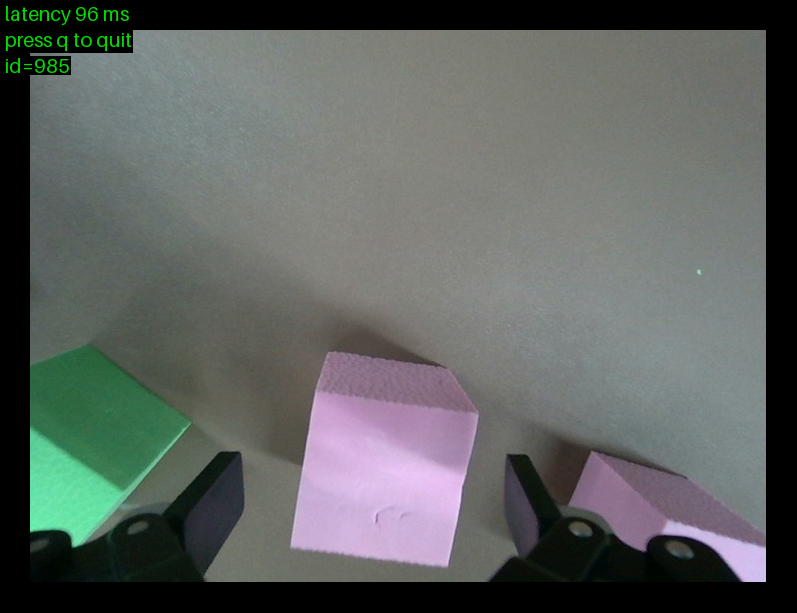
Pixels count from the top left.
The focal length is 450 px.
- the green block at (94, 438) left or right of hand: Left
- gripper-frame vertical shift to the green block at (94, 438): 0.6 in up
